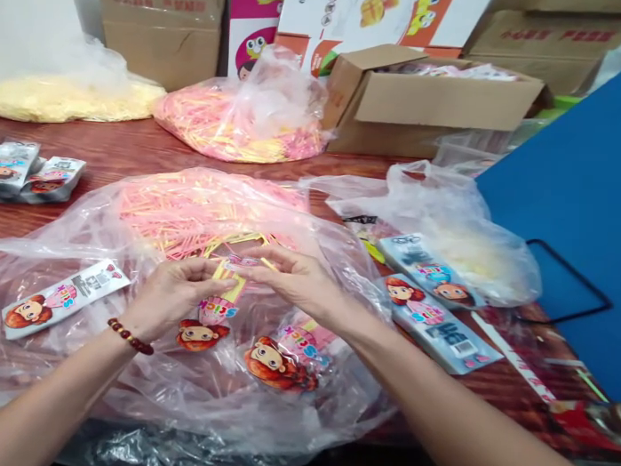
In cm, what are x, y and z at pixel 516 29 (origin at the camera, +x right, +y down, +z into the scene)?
(53.5, -75.8, 100.7)

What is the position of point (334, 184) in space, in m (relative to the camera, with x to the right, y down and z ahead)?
(0.047, -0.143, 0.672)

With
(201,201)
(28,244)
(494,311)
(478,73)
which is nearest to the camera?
(28,244)

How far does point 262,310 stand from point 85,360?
25.3 cm

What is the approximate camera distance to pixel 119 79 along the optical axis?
0.668 meters

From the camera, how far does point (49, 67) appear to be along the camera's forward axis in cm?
56.9

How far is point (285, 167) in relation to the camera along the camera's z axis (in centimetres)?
76.4

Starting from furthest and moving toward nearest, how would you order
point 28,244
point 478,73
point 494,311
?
point 478,73 > point 494,311 > point 28,244

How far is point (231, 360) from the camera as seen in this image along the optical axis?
1.068 ft

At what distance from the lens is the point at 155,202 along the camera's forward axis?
45.5 cm

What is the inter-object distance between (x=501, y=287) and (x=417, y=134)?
0.499m

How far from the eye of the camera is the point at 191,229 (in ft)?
1.461

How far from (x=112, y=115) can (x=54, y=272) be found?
2.322 feet

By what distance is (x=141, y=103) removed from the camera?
750 mm

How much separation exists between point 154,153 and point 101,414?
684 millimetres

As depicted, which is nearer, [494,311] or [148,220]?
[148,220]

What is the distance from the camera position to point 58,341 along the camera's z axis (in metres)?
0.264

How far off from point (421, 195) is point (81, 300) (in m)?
0.620

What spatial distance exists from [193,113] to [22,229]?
582 millimetres

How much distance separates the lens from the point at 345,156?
2.872 ft

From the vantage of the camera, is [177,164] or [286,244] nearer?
[286,244]

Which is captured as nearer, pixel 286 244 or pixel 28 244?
pixel 28 244

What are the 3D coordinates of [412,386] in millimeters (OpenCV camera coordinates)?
(72, 159, 269)
